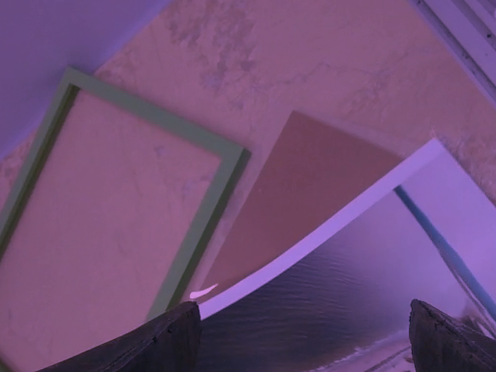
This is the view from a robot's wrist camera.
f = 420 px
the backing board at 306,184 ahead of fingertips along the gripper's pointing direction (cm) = 27.1
